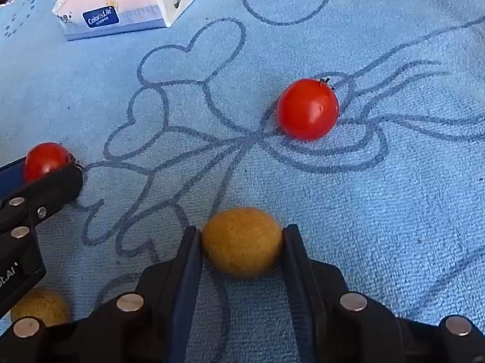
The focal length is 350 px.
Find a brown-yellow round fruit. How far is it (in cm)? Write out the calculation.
Location: (242, 241)
Edge pixels: (202, 242), (281, 242)
Span in pixels = 281 − 202 = 79 px
Real span ≈ 2.7 cm
Depth = focal length × real span ÷ span in pixels = 350 × 2.7 ÷ 79 = 12.0 cm
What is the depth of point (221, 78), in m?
0.201
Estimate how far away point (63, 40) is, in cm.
30.8
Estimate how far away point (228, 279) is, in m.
0.125
